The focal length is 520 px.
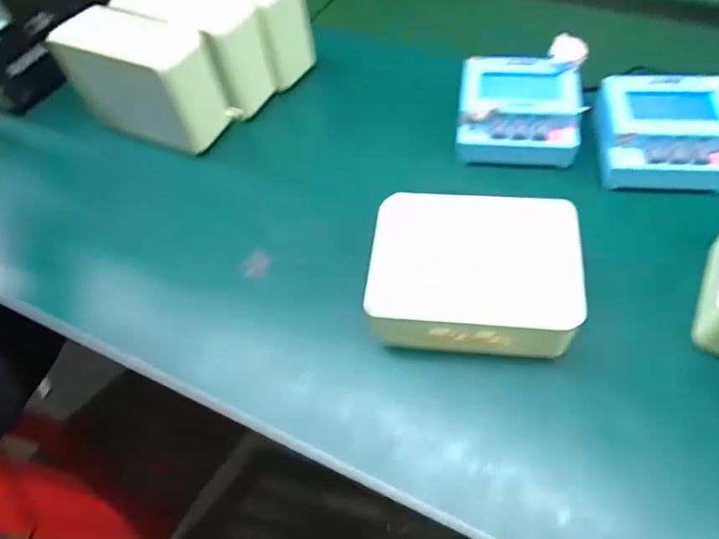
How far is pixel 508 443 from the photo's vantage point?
0.333m

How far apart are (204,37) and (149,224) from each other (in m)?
0.200

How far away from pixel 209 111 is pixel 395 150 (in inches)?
7.47

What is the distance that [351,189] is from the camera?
21.08 inches

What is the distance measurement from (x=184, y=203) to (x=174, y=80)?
128 millimetres

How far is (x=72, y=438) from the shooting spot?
1.191 meters

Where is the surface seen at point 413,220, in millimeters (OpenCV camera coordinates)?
(41, -37, 388)

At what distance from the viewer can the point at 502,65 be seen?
0.480m

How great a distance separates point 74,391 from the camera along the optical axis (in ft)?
4.058

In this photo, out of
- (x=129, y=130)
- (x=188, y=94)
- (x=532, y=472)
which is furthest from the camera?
(x=129, y=130)

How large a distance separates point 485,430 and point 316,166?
321 mm

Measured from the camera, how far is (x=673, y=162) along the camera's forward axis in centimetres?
41.5

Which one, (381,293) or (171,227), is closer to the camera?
(381,293)

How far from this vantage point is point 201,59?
0.484 m

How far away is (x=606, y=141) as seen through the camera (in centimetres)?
43.5

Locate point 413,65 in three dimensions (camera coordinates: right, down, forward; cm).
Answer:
(5.9, -22.2, 56.2)

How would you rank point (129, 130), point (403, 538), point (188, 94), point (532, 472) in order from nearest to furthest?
point (532, 472)
point (188, 94)
point (129, 130)
point (403, 538)

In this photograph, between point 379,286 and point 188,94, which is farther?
point 188,94

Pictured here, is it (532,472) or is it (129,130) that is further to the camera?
(129,130)

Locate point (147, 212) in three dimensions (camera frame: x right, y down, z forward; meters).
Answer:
(-0.224, -0.061, 0.560)

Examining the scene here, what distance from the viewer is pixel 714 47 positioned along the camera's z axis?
0.571 meters

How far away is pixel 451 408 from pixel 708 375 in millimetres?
180

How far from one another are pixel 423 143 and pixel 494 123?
10.8cm
